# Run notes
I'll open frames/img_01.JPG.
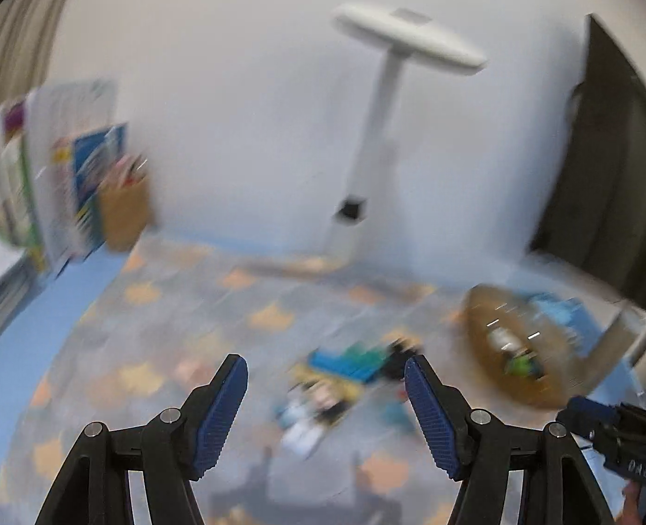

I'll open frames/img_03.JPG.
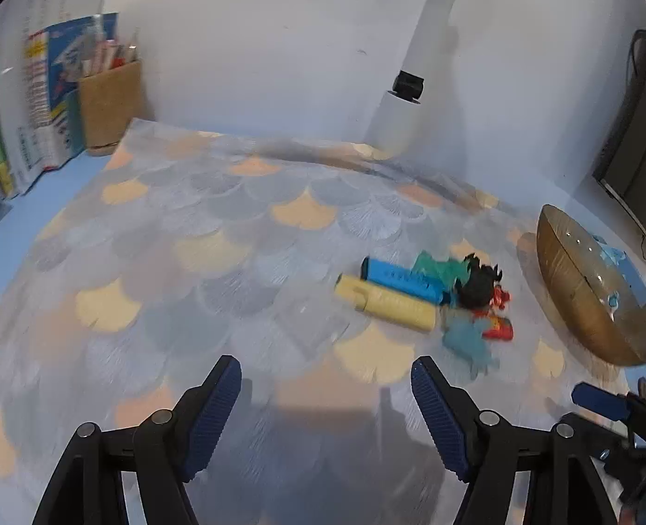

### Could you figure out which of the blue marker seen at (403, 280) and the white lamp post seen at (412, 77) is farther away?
the white lamp post

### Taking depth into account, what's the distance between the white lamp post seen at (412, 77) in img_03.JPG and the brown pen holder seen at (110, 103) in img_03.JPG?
364 mm

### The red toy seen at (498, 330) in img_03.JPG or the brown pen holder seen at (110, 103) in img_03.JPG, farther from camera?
the brown pen holder

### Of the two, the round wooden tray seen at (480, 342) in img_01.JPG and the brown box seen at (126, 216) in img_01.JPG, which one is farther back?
the brown box

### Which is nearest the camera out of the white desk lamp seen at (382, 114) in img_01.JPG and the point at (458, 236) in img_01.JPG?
the white desk lamp seen at (382, 114) in img_01.JPG

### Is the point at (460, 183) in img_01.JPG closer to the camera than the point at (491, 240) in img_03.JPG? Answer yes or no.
no

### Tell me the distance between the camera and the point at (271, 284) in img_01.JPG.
402 mm

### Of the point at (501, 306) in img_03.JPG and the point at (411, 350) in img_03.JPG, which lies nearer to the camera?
the point at (411, 350) in img_03.JPG

